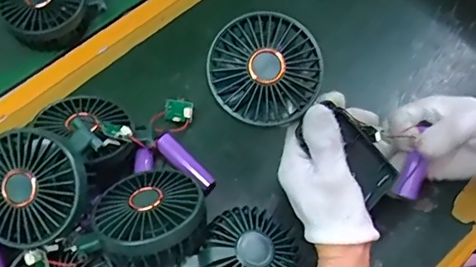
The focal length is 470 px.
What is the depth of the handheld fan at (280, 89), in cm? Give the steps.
Edge pixels: (209, 47), (396, 174)
Actual size ≈ 17.8 cm
Size in pixels = √((396 − 209)² + (174 − 47)²) = 226 px
Depth = focal length × actual size ÷ size in pixels = 470 × 17.8 ÷ 226 = 37.0 cm
